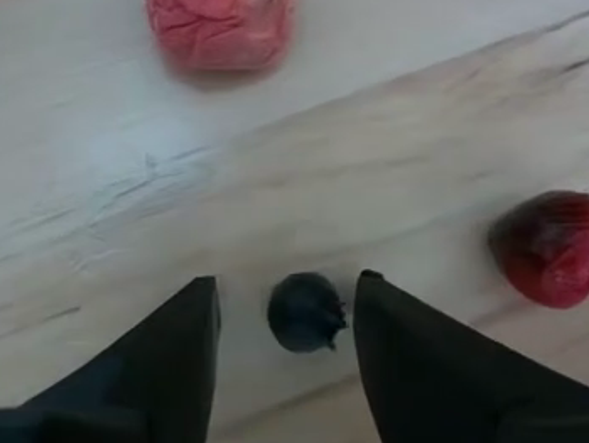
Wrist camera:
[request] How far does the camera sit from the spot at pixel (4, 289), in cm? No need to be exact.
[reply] 11 cm
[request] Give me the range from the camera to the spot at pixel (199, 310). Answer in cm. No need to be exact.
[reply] 9 cm
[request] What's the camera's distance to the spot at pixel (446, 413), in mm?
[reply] 72 mm
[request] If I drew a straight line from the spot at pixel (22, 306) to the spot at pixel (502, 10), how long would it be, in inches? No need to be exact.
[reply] 5 in
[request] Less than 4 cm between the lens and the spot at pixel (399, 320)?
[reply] No
